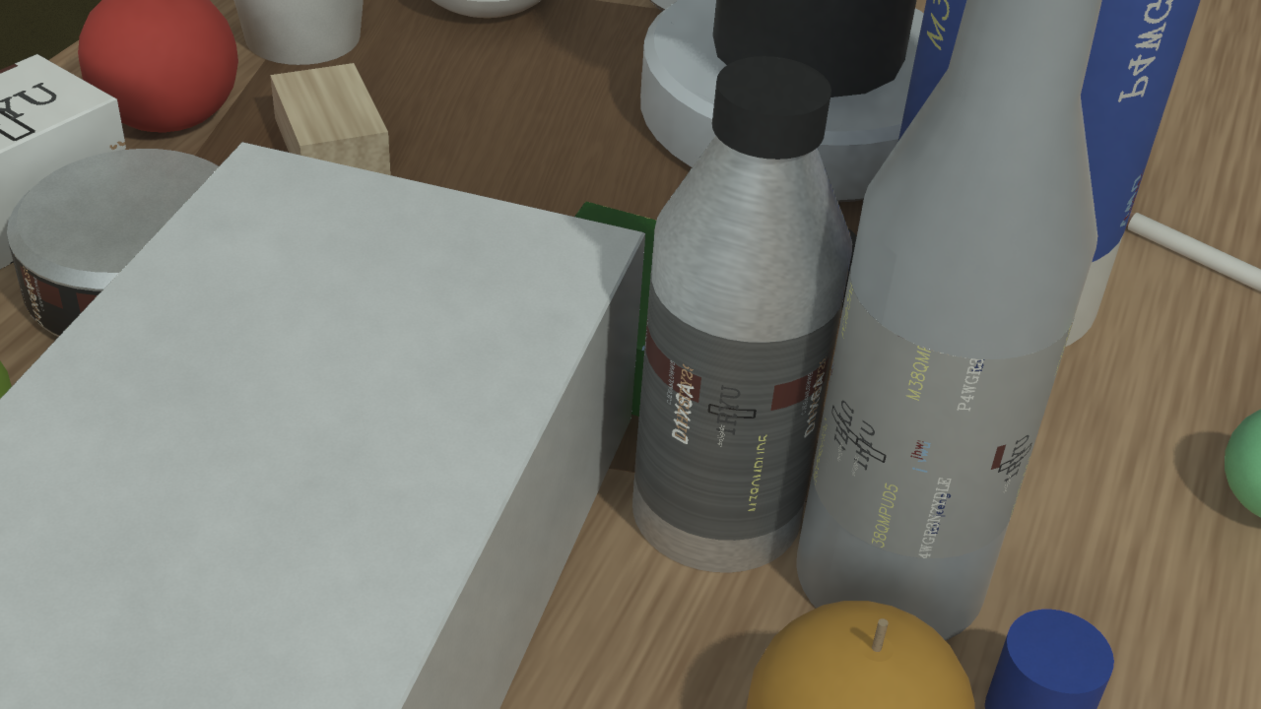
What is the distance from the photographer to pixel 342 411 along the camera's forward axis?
0.408 meters

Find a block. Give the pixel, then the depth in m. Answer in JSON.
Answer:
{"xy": [331, 117], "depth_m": 0.627}

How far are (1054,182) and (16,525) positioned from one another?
10.38 inches

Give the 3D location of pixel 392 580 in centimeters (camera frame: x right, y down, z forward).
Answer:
(-5.7, 5.4, 36.5)

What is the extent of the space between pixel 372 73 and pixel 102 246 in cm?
20.0

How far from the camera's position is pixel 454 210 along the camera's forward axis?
0.481 m

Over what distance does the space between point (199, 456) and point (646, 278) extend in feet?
0.643

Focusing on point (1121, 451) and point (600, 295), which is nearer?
point (600, 295)

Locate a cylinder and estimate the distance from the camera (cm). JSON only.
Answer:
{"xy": [1051, 664], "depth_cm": 42.2}

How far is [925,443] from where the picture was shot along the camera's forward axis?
1.337 ft

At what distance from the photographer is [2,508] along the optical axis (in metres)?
0.375

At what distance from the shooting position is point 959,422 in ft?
1.315

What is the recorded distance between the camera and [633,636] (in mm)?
459

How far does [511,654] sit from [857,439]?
0.115 m

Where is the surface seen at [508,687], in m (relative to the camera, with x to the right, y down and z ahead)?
(-0.035, 0.096, 0.440)

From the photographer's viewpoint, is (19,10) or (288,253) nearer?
(288,253)

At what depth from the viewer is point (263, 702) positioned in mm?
336

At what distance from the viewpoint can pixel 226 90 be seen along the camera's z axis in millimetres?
638

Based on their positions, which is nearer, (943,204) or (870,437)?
(943,204)
